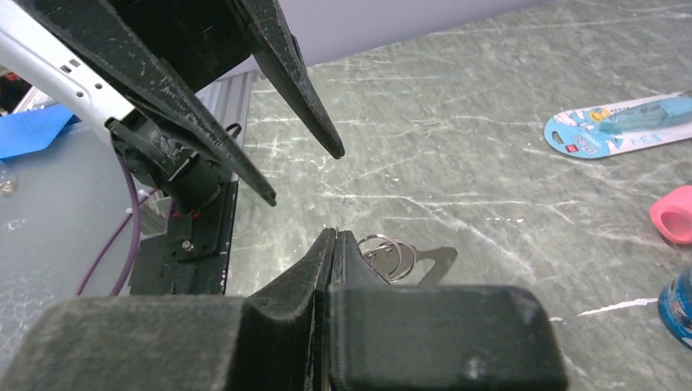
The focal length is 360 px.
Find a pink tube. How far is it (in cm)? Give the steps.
Position in the image: (671, 209)
Edge pixels: (670, 192), (670, 241)
Span in pixels = 241 - 192 = 49 px
True span ≈ 4.2 cm
Distance from the camera = focal length × true span / span in pixels = 360 × 4.2 / 49 = 30.9 cm
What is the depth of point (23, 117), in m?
0.742
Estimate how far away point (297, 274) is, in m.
0.094
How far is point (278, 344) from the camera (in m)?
0.046
